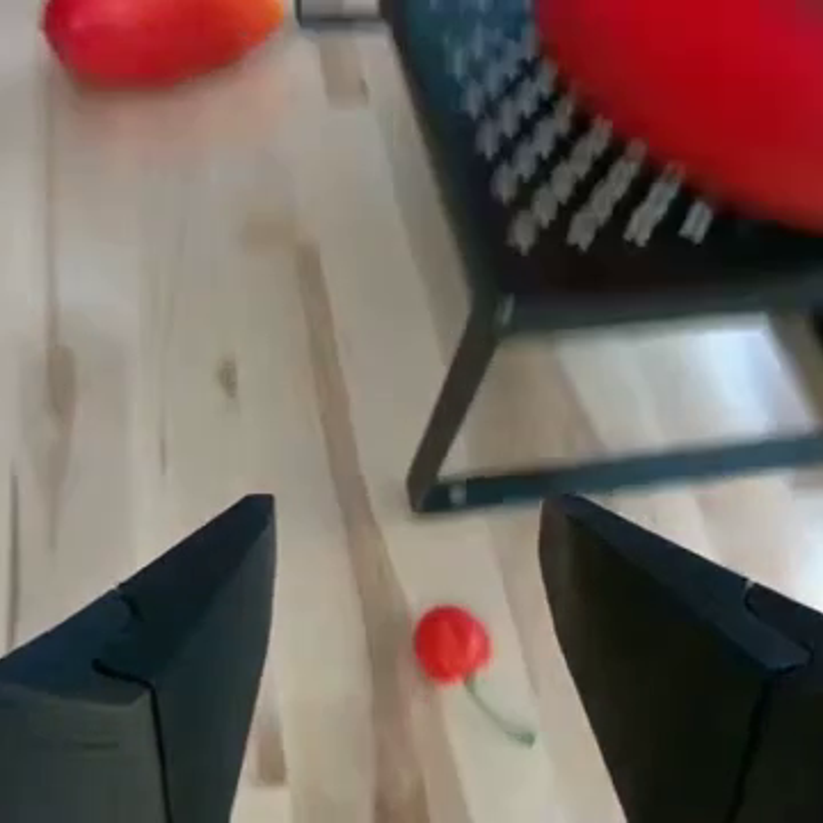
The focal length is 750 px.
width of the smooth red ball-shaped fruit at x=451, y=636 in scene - 2.4 cm.
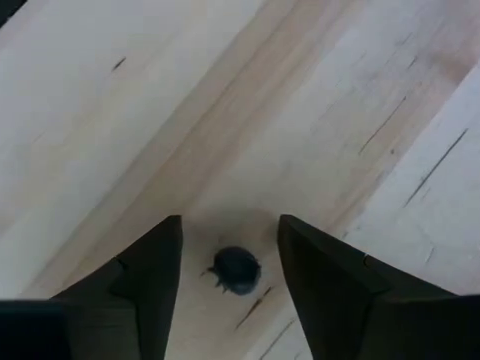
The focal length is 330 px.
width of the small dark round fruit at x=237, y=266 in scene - 1.5 cm.
